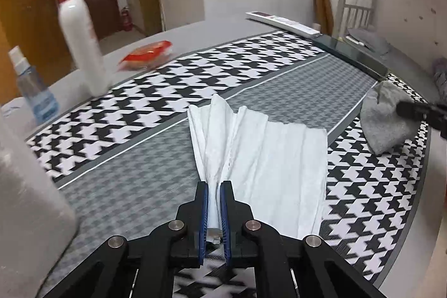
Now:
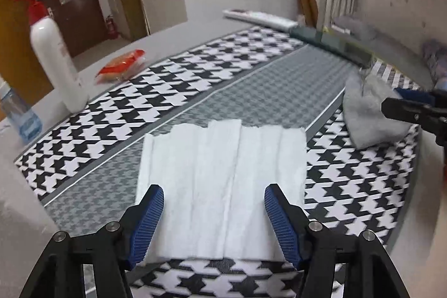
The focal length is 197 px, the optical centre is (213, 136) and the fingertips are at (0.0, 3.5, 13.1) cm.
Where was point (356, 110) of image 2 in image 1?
[373, 117]
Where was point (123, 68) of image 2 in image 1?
[149, 57]
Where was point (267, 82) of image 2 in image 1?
[293, 85]
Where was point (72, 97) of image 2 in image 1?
[96, 80]
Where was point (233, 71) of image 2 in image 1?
[260, 71]
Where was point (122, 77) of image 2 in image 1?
[148, 65]
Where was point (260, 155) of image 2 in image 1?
[286, 150]
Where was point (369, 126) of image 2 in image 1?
[384, 133]
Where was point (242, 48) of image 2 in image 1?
[267, 50]
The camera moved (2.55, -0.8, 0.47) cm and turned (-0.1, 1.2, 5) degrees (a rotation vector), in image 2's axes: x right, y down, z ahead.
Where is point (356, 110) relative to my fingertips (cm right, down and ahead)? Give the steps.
In image 1: (373, 117)
Lens distortion: too large to triangulate
Depth by eye ≈ 16.5 cm
Right of the camera ≈ 15.0 cm
Down from the camera ≈ -2.7 cm
Offset = (right, down, depth) - fingertips = (15.0, -2.7, 16.5) - (0.0, 3.5, 13.1) = (15.0, -6.2, 3.4) cm
Would the fingertips close on that exact spot? no
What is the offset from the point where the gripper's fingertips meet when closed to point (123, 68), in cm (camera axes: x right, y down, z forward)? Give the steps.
In image 1: (149, 57)
Lens distortion: too large to triangulate
Depth by eye ≈ 25.9 cm
Right of the camera ≈ -13.5 cm
Down from the camera ≈ -10.1 cm
Offset = (right, down, depth) - fingertips = (-13.5, -10.1, 25.9) - (0.0, 3.5, 13.1) = (-13.5, -13.6, 12.8) cm
Would the fingertips close on that exact spot? no
